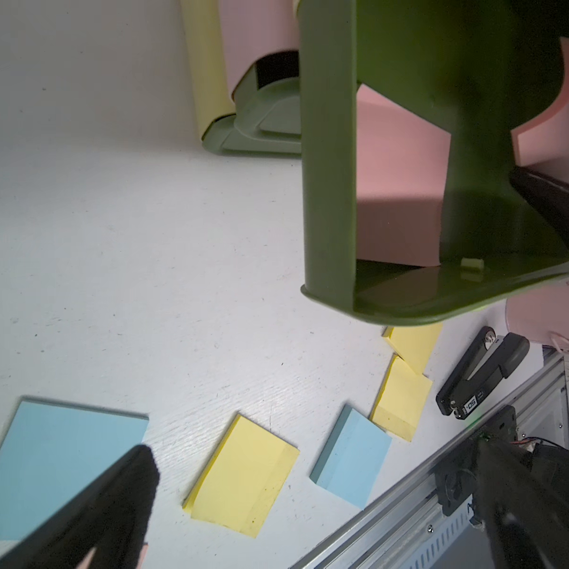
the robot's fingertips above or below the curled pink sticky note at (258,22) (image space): below
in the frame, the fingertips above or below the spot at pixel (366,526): above
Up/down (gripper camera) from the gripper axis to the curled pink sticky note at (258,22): up
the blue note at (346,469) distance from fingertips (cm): 27.6
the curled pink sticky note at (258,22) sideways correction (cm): left 3.1
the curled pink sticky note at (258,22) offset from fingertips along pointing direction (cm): 12.0
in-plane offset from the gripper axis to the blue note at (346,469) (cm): right 2.3, down 22.9
